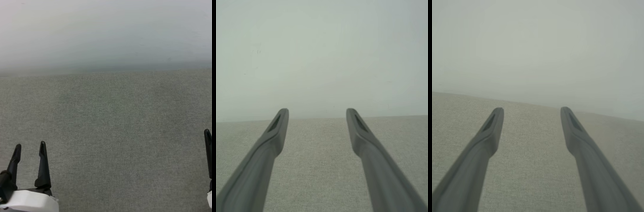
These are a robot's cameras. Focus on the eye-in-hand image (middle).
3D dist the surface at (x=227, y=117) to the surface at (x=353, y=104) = 70.6 cm
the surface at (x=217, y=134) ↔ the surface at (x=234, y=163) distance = 21.1 cm
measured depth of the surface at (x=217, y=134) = 46.8 cm
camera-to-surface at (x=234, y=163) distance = 32.6 cm
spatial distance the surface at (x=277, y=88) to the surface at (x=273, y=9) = 32.5 cm
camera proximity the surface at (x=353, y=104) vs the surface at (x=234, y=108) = the surface at (x=353, y=104)
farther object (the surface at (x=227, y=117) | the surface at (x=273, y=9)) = the surface at (x=227, y=117)
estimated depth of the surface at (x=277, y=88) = 68.1 cm
